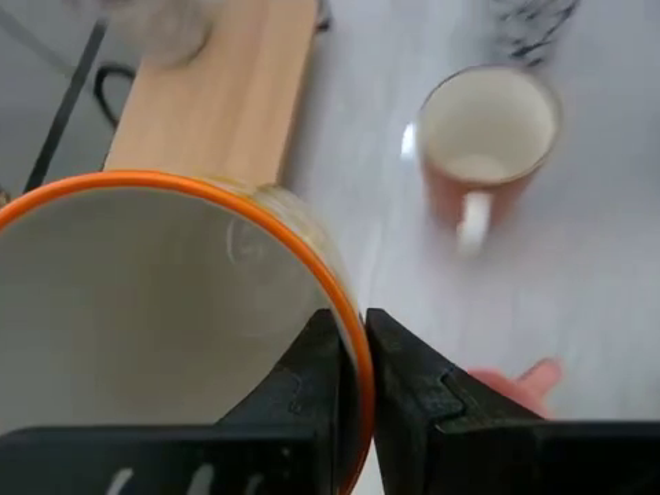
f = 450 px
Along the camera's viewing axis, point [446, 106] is 0.32 m out.
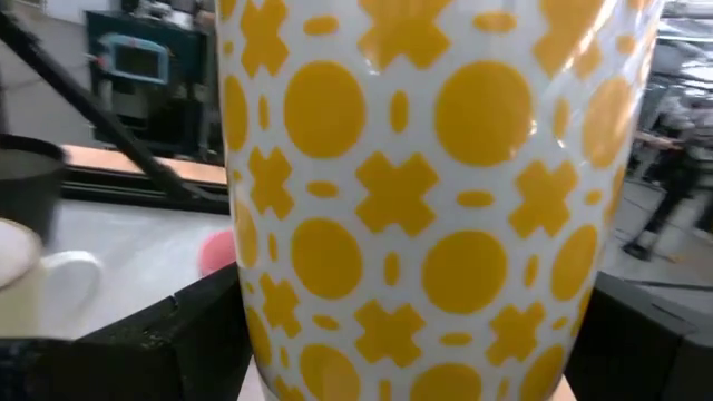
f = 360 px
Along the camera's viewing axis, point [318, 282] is 0.06 m out.
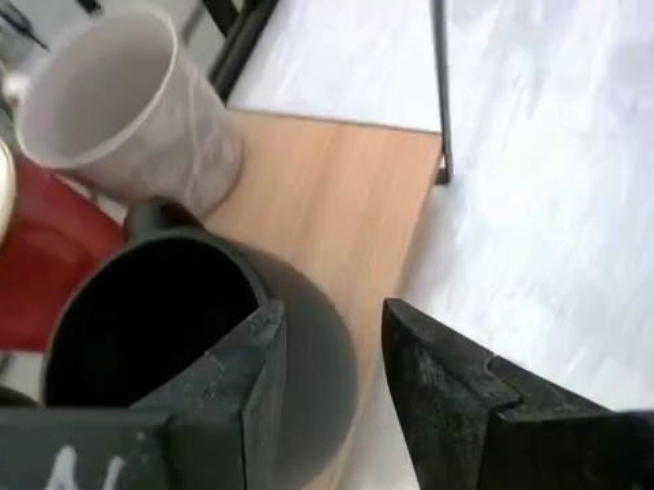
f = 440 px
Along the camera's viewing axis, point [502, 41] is 0.32 m out.
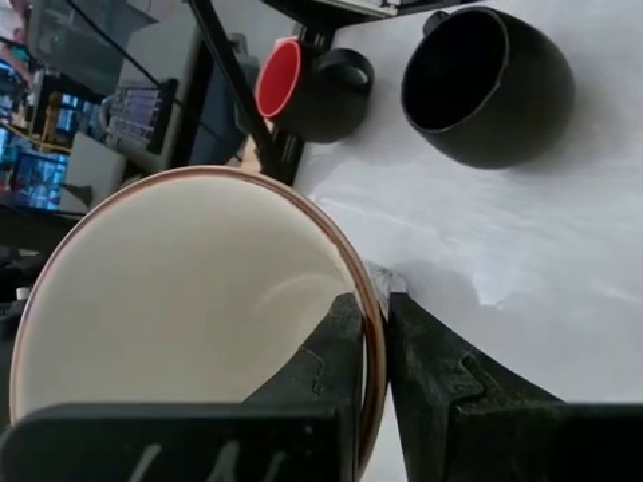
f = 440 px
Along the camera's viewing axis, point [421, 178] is 0.44 m out.
